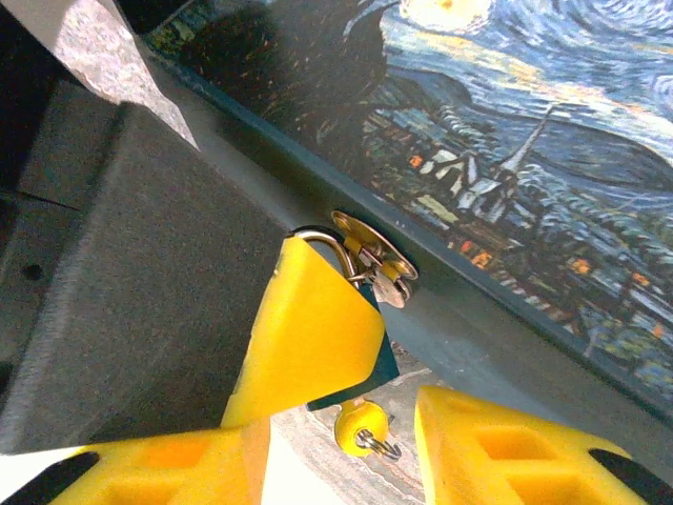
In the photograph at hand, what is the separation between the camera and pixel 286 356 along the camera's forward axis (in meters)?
0.074

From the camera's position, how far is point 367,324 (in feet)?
0.302

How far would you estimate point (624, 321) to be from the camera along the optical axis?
67 mm

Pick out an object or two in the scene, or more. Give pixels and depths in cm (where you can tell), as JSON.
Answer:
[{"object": "starry-night box", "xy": [506, 115], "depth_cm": 8.7}, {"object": "dark grey foam block", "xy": [126, 274], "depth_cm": 5.8}, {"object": "small blue padlock", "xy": [375, 370], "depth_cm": 9.8}, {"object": "key", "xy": [361, 424]}, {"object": "brass hasp", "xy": [370, 253], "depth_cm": 9.4}]

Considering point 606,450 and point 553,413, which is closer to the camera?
point 606,450

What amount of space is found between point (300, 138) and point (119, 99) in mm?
177

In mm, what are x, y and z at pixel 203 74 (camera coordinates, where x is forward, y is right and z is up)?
(100, -33, 44)

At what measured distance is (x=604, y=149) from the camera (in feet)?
0.270

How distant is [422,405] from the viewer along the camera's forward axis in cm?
8.7

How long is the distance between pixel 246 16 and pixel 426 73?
0.051 m

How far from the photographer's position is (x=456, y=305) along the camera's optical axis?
0.087m

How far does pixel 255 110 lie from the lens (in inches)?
3.70

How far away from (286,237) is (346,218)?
0.020m

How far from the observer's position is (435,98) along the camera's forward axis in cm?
9.1

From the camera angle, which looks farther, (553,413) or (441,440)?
(553,413)

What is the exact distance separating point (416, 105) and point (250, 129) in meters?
0.038

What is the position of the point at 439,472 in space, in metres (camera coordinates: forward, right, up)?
(0.076, 0.019, -0.041)
